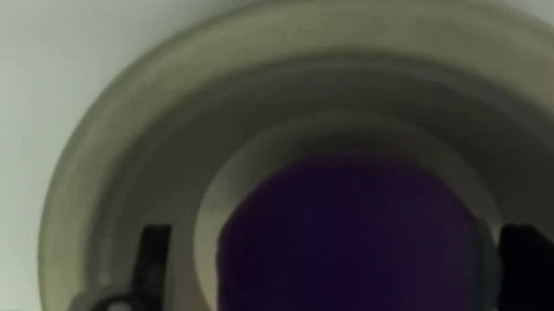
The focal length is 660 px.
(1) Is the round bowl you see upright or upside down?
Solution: Upright
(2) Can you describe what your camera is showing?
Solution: A blurry, dim close-up shows a dark purple rounded object over a pale round bowl on a light surface, with black gripper parts at the lower edges.
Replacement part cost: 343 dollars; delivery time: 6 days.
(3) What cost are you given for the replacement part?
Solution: The replacement part costs 343 dollars.
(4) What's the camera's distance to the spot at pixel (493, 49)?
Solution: Approx. 6 inches.
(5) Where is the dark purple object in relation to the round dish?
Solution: Over the dish
